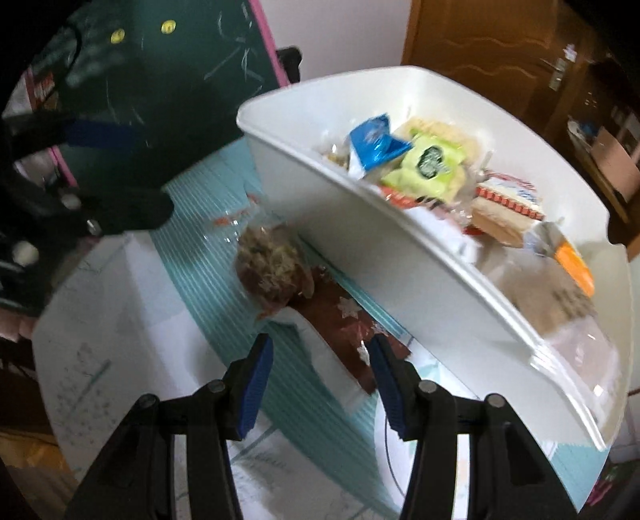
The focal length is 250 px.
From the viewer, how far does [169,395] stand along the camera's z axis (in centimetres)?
12.5

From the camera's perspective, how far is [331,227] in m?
0.128

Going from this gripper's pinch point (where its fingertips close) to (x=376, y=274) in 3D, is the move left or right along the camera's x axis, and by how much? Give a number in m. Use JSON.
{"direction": "right", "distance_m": 0.028}

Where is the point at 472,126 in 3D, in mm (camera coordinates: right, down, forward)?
(173, -169, 200)

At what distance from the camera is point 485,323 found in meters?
0.078

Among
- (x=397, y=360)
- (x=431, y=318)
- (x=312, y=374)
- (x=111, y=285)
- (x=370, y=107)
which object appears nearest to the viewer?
(x=397, y=360)

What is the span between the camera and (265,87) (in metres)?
0.407

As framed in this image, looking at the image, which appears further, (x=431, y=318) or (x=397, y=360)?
(x=431, y=318)

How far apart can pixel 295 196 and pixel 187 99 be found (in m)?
0.423

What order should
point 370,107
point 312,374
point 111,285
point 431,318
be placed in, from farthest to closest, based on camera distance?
point 370,107, point 111,285, point 312,374, point 431,318

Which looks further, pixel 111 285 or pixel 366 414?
pixel 111 285

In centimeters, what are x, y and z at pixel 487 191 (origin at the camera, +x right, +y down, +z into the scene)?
(14.6, -7.4, 17.0)

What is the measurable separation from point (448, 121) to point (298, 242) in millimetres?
240

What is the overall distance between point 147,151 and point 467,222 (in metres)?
0.507

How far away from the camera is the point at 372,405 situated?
0.129 metres

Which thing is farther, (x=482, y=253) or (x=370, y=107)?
(x=370, y=107)

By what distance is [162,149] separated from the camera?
34.8cm

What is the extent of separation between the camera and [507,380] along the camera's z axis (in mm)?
87

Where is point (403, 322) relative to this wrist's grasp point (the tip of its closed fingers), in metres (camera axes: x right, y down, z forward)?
(0.050, -0.008, 0.014)

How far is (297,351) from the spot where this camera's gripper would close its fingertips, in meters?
0.023

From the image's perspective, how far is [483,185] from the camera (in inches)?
6.75

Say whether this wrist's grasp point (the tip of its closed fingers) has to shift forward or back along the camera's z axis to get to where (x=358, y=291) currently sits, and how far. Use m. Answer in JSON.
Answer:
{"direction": "forward", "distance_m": 0.031}

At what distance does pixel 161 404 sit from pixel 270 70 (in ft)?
1.948

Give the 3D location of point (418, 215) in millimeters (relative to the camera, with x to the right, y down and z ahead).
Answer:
(49, -30, 114)

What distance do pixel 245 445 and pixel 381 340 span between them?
0.337ft

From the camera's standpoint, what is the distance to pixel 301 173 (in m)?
0.109

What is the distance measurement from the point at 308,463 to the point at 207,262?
154mm
